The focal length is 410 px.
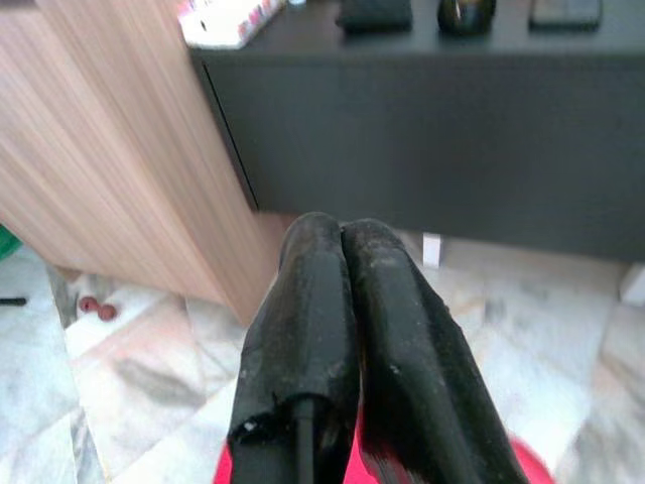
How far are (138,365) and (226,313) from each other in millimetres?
225

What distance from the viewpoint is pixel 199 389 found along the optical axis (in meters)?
0.858

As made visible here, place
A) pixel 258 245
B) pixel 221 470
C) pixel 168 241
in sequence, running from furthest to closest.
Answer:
pixel 258 245
pixel 168 241
pixel 221 470

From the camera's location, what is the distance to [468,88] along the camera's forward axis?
522mm

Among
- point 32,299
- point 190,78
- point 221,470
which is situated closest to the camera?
point 221,470

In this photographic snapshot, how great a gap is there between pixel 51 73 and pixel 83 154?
14.4 centimetres

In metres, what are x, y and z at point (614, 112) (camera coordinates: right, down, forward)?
(0.356, -0.149, 0.483)

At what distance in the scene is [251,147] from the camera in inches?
28.74

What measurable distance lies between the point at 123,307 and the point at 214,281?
387 mm

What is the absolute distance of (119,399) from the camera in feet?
2.858

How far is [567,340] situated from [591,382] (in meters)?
0.087

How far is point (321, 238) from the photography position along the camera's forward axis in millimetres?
76

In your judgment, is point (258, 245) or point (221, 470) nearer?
point (221, 470)

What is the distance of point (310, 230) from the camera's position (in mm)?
82

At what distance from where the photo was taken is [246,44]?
59.4 cm

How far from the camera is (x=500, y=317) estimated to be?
33.78 inches

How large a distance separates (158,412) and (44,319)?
18.54 inches

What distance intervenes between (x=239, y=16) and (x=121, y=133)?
0.236 m

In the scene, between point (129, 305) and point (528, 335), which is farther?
point (129, 305)

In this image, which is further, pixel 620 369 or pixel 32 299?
pixel 32 299

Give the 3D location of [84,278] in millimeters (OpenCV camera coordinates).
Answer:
(-662, 120, 1131)

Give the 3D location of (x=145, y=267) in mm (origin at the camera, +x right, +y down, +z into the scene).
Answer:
(-377, 68, 874)

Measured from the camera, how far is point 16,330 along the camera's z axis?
1.053 meters
